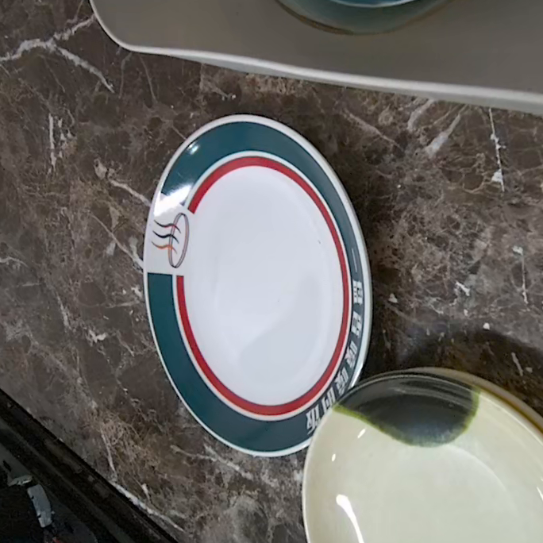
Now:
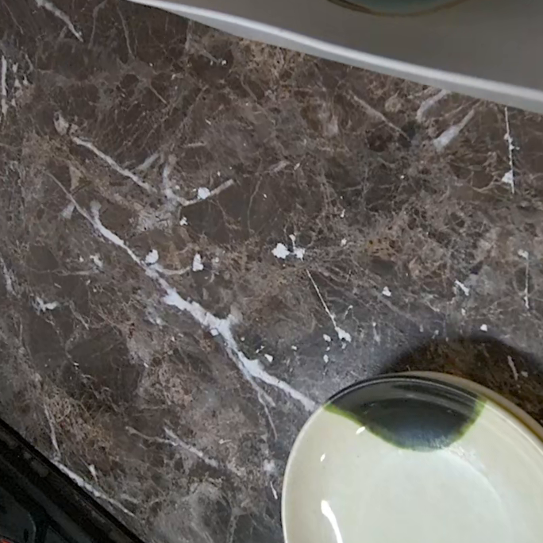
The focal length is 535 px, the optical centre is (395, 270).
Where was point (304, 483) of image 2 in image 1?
[321, 484]
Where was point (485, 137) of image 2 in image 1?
[472, 140]
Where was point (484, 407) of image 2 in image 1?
[480, 398]
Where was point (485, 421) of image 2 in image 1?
[484, 413]
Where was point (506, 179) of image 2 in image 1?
[495, 178]
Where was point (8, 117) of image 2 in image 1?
[57, 168]
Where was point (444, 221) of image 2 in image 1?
[441, 224]
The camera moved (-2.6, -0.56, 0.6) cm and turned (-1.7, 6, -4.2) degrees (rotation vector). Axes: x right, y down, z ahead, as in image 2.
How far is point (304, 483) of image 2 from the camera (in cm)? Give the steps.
Same point in image 1: (321, 484)
Lens distortion: small, but non-square pixels can throw off triangulation
Depth ≈ 26.8 cm
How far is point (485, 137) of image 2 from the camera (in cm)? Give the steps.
Same point in image 1: (472, 140)
Lens distortion: small, but non-square pixels can throw off triangulation
Depth ≈ 23.7 cm
